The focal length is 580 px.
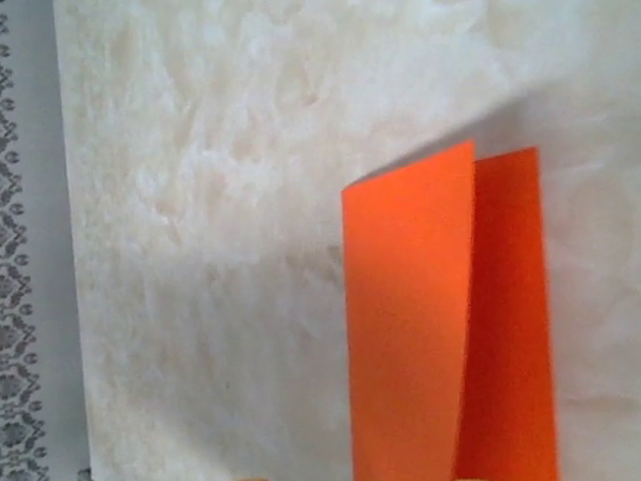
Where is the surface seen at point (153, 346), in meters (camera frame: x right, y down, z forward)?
(-0.132, 0.085, 0.462)

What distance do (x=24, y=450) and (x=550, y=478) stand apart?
707mm

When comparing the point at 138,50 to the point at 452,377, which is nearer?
the point at 452,377

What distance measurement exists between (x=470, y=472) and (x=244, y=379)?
17.3 centimetres

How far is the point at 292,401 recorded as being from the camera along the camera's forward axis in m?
0.289

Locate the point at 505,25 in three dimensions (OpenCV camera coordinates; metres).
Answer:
(0.056, -0.065, 0.176)

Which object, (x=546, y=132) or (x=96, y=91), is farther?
(x=96, y=91)

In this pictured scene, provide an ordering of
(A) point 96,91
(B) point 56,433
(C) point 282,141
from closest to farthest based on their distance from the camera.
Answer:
(C) point 282,141 → (A) point 96,91 → (B) point 56,433

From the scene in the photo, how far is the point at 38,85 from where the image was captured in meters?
0.718

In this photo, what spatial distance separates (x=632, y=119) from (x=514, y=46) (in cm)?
4.5

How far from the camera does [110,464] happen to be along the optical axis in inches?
23.42

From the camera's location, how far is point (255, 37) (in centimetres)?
30.1

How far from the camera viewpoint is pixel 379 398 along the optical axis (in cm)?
21.8

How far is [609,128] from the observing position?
0.491ft

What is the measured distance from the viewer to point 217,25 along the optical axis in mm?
335

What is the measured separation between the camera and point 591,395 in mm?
155

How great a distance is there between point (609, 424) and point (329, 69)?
0.175m

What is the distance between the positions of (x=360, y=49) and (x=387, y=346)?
11.7cm

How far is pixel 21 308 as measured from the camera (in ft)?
2.297

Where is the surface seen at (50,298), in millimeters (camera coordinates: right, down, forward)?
(-327, 72, 718)

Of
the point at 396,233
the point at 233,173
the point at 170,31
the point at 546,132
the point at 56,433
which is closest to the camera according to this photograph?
the point at 546,132

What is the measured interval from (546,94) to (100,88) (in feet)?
1.503
